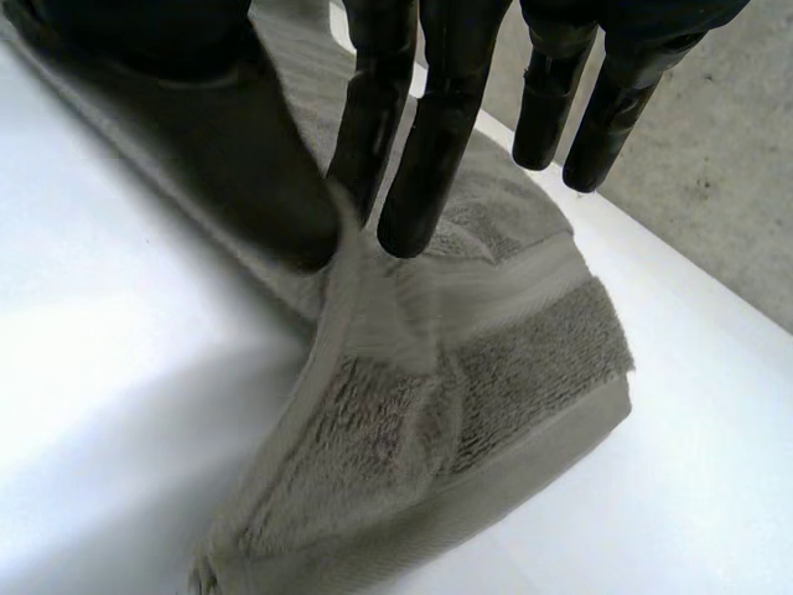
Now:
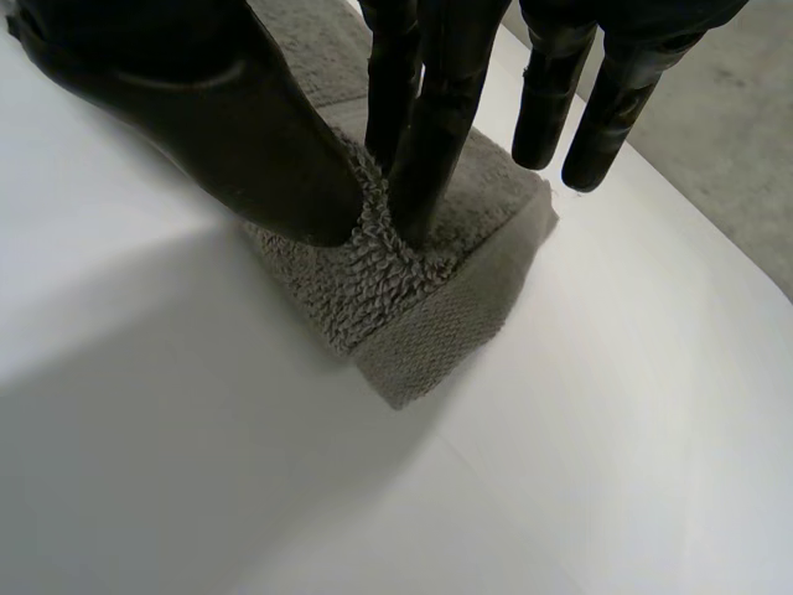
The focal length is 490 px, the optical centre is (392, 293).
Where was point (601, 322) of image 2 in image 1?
out of view
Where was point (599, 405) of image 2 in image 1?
out of view
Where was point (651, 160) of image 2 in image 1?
out of view
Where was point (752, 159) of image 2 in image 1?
out of view
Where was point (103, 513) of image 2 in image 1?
out of view
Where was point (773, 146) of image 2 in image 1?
out of view
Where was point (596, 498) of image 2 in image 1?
out of view
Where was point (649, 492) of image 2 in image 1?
out of view
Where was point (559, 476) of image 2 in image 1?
out of view
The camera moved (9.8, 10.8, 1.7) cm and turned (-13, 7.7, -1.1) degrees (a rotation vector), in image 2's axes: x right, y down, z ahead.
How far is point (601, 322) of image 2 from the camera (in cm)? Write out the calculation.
Match in image 1: out of view, so can't triangulate
Depth ≈ 31.3 cm
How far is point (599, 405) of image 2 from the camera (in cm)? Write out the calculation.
Match in image 1: out of view, so can't triangulate
Depth ≈ 26.9 cm
